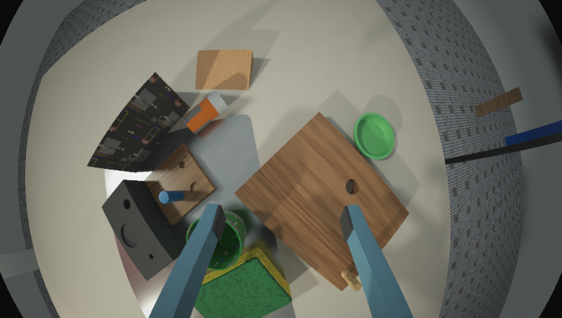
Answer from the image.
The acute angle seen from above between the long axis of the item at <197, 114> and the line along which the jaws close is 41°.
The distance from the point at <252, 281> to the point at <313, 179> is 12 cm.
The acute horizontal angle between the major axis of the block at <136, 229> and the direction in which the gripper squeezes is 50°.
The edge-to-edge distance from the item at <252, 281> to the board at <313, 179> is 3 cm.
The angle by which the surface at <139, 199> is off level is 90°.
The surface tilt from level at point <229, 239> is 0°.
